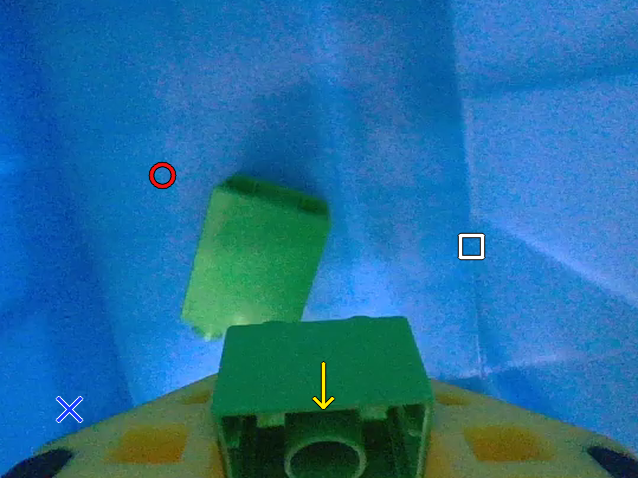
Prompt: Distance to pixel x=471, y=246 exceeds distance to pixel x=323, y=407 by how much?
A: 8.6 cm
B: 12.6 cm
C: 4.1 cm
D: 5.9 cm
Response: A: 8.6 cm

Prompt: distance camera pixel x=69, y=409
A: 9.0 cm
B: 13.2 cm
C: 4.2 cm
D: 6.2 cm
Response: B: 13.2 cm

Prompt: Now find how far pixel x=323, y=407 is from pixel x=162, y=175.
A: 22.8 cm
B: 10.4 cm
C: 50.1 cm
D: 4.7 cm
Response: B: 10.4 cm

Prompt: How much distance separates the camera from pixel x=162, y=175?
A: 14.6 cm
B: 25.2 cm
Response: A: 14.6 cm

